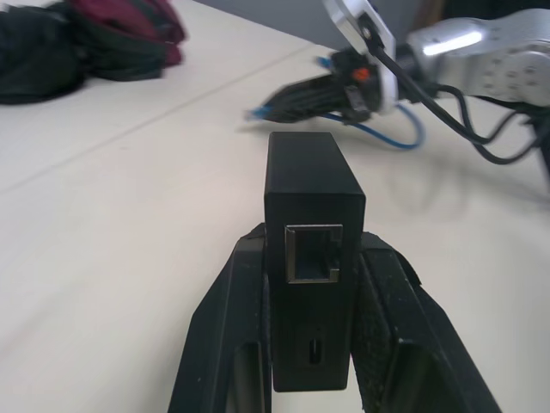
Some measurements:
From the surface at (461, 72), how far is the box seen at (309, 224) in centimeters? 28.8 centimetres.
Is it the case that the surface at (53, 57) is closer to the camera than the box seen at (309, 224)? No.
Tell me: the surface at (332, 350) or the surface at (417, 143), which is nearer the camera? The surface at (332, 350).
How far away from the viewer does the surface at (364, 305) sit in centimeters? 7.1 centimetres.
